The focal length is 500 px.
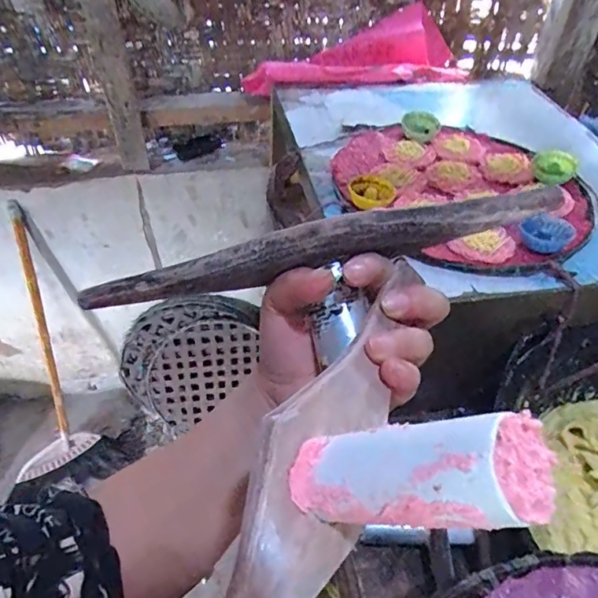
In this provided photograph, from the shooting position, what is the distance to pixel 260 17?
3.509ft

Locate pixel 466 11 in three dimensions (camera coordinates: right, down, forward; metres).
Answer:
(0.377, -0.649, 1.123)

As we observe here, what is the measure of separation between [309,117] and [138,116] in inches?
15.75

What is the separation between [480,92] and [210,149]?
620mm

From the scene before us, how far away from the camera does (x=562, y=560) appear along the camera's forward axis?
1.268ft

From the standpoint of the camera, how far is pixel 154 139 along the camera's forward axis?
1.160 m

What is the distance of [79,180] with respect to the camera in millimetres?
1099

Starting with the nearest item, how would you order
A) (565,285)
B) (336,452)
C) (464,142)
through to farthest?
(336,452) → (565,285) → (464,142)

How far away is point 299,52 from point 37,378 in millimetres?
1199

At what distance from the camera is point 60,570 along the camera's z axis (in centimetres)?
25.8

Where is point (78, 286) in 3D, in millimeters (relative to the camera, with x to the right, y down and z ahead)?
(-599, -35, 1349)

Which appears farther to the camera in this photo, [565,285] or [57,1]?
[57,1]

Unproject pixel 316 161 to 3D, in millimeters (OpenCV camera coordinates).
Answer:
(27, -208, 753)

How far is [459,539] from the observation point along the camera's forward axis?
565 mm

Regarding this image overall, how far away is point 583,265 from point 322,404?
51.5 centimetres

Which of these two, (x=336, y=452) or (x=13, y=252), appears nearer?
(x=336, y=452)

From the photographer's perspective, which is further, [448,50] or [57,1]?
[448,50]

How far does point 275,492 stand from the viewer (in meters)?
0.184

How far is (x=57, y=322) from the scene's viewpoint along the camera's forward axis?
1.408 m

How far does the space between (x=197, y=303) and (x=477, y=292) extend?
943 millimetres

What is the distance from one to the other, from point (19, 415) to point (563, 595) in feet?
5.873

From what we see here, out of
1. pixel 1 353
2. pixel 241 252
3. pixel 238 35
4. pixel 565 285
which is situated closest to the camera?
pixel 241 252

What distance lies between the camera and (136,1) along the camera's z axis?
936 mm
